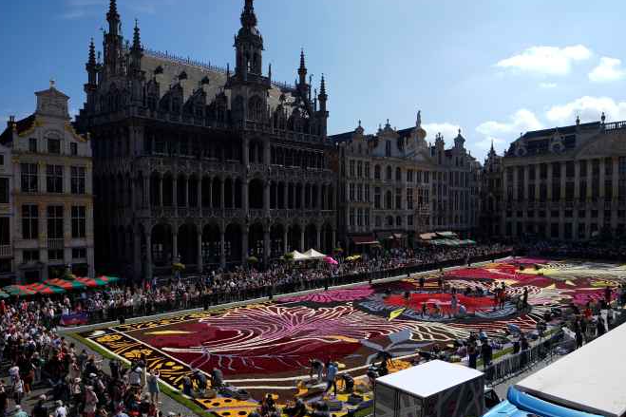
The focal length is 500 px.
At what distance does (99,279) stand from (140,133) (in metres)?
18.4

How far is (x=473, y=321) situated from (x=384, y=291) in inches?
483

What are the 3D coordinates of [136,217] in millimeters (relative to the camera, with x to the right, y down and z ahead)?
(-17850, 982, 50984)

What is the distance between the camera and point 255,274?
50400 millimetres

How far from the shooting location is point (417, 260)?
203 feet

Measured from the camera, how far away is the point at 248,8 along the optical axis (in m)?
62.0

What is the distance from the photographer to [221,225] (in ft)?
187

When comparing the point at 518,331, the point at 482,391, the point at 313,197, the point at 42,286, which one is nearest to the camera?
the point at 482,391

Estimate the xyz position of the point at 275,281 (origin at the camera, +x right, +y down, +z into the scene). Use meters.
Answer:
(-3.51, 6.80, 46.35)

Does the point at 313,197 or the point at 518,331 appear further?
the point at 313,197

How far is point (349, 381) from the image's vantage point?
21.4m

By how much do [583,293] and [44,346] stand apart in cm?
4319

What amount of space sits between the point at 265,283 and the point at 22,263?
2084 cm

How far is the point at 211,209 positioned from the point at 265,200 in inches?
295

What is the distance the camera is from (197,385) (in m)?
21.7

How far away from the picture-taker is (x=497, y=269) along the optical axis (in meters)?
62.2

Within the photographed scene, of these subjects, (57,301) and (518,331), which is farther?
(57,301)

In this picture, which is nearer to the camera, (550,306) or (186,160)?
(550,306)

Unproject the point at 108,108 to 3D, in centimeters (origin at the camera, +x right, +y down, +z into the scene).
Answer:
(-2263, -1103, 5640)

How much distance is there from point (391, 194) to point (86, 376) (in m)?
63.2

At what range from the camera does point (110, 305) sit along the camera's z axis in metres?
35.1

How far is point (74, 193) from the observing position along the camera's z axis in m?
46.6

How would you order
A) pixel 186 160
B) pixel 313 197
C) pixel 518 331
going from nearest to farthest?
pixel 518 331 → pixel 186 160 → pixel 313 197
